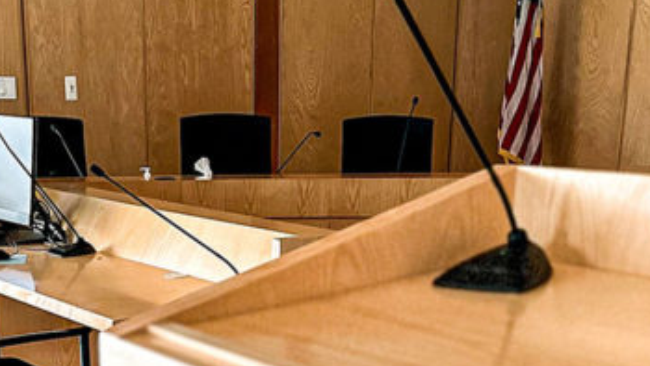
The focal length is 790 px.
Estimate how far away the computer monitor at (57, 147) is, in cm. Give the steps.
Opposite edges: (61, 116), (61, 178)
Physical size across the view ≈ 28.4 cm
Size in the image = 178 − 116 = 62 px
Depth = focal length × physical size ÷ size in the image = 790 × 28.4 ÷ 62 = 361.9 cm
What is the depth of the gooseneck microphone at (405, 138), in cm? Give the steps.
Opposite edges: (416, 95), (397, 172)
Physical size across the view ≈ 40.2 cm
Size in the image = √((416 − 397)² + (172 − 95)²) = 79 px
Depth = focal length × physical size ÷ size in the image = 790 × 40.2 ÷ 79 = 402.0 cm
